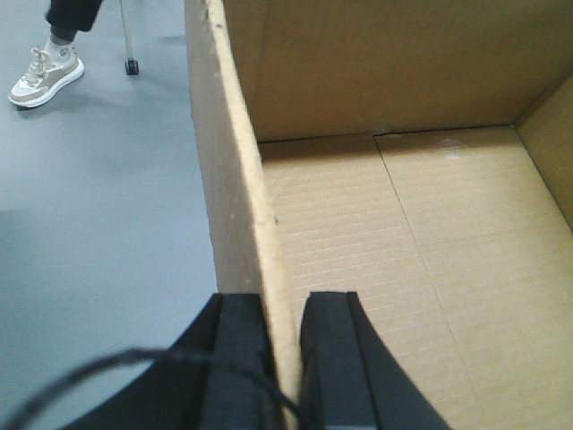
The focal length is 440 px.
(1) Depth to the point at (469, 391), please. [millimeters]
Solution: About 285 millimeters
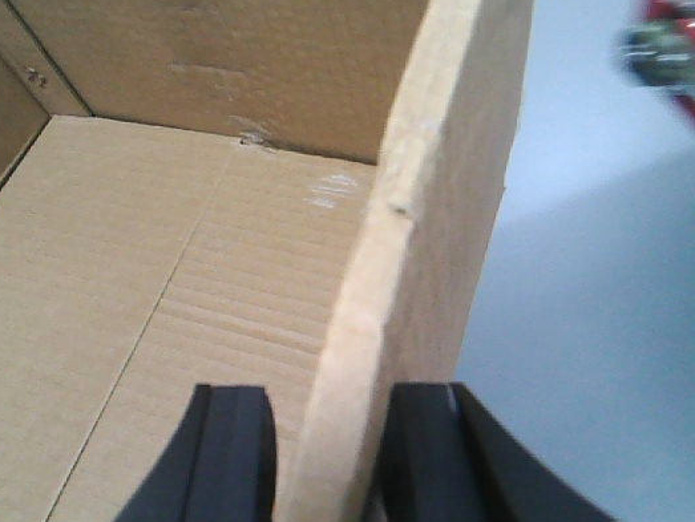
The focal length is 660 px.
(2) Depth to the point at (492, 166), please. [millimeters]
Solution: About 204 millimeters
